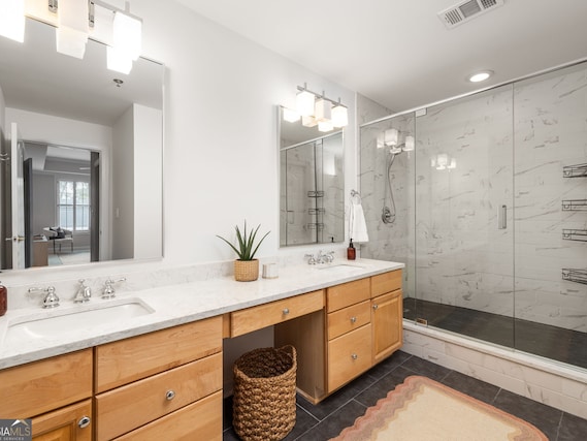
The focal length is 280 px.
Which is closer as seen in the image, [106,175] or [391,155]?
[106,175]

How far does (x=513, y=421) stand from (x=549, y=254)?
1.61 m

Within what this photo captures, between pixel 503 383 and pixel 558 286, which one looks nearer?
pixel 503 383

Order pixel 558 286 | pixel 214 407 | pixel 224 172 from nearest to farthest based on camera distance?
pixel 214 407, pixel 224 172, pixel 558 286

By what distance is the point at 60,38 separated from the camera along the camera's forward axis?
1252 mm

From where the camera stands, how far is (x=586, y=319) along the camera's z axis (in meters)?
2.25

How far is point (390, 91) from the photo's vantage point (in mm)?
2800

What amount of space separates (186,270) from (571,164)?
120 inches

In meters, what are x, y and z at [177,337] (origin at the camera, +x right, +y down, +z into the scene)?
(-0.44, 0.45, 1.09)

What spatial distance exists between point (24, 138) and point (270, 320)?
1356mm

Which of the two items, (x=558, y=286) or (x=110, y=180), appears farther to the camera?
(x=558, y=286)

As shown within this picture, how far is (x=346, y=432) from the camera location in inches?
58.2

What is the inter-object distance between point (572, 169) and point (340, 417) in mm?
2611

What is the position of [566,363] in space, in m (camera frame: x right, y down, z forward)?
(1.73, 0.90, 1.78)

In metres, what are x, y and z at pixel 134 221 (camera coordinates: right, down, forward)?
(-0.83, 0.01, 1.49)

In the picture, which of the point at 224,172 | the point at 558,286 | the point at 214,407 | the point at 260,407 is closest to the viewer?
the point at 214,407

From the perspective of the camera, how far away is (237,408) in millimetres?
1453

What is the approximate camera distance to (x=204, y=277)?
1.71 m

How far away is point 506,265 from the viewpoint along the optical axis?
107 inches

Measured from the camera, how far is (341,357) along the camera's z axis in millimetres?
1727

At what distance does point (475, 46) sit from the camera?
2076mm

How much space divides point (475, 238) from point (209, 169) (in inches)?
103

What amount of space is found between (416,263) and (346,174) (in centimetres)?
118
